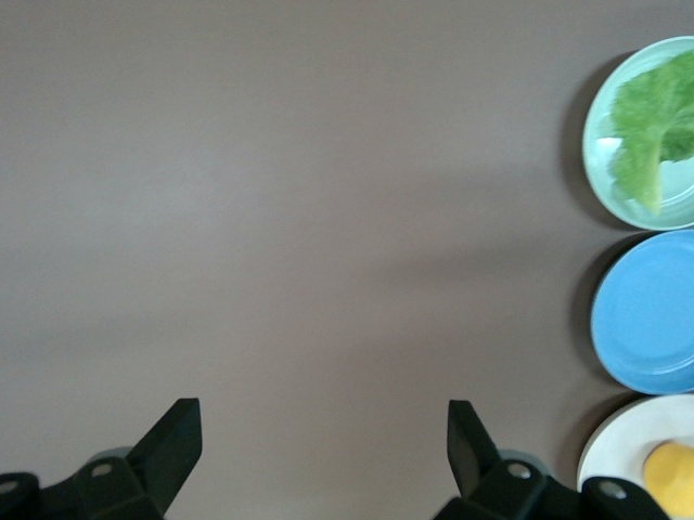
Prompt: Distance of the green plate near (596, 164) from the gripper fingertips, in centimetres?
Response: Estimated at 44.8 centimetres.

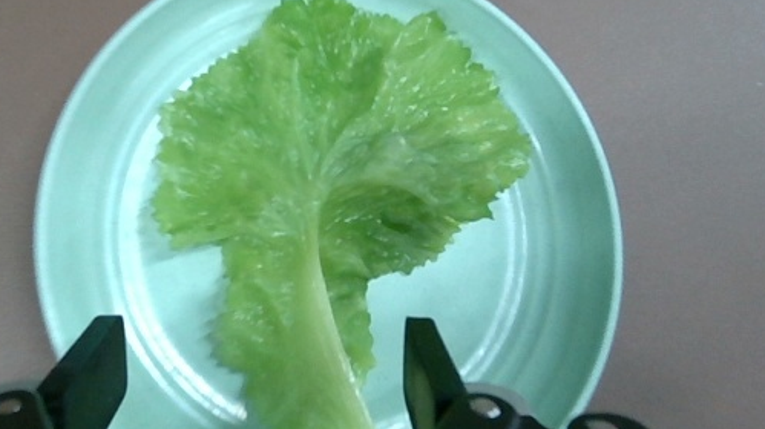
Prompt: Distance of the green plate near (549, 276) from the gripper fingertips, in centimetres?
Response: Estimated at 11.7 centimetres.

